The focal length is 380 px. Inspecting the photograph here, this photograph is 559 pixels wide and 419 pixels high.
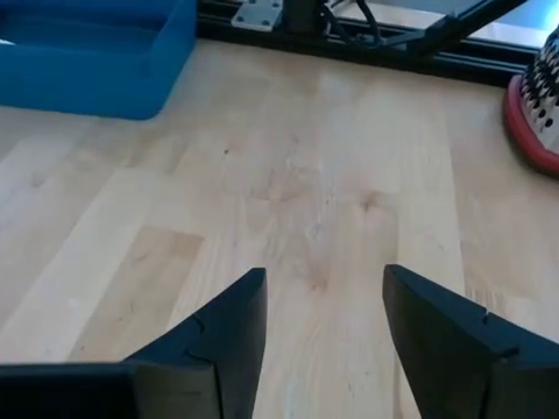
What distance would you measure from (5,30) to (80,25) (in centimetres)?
8.2

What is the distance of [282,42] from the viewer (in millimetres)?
446

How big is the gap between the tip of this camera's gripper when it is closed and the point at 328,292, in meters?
0.15

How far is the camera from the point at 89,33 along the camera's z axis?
448 mm

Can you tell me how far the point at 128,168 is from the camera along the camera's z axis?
1.041 feet

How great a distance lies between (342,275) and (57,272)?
0.19 m

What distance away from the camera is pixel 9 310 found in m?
0.23

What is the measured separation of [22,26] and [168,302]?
417mm

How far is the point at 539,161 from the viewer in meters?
0.33

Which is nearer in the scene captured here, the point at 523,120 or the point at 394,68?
the point at 523,120

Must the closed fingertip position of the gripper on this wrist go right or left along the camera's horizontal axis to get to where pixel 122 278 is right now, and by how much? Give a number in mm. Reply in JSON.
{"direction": "left", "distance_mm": 116}

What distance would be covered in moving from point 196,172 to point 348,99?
183 mm

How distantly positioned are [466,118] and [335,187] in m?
0.18

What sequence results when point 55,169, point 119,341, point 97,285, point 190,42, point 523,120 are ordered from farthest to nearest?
point 190,42 → point 523,120 → point 55,169 → point 97,285 → point 119,341

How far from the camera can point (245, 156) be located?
332 millimetres

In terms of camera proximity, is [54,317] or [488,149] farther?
[488,149]

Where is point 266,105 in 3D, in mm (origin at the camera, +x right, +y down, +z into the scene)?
(-13, -105, 381)

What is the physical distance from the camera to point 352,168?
12.96 inches

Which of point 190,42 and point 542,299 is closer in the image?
point 542,299

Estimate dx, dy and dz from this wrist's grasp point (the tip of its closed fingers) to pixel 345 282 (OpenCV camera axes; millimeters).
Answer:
(33, 30, 148)

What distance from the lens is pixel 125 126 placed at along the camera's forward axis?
0.35 m

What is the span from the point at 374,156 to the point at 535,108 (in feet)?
0.50

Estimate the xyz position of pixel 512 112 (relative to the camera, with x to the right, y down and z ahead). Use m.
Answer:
(0.226, -0.094, 0.358)

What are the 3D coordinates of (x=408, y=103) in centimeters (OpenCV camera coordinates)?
(13.6, -11.2, 39.5)

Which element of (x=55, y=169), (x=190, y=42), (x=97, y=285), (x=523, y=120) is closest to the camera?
(x=97, y=285)

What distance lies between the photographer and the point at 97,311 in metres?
0.24

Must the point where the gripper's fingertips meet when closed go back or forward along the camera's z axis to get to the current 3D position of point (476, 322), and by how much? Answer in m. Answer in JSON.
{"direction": "back", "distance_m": 0.040}
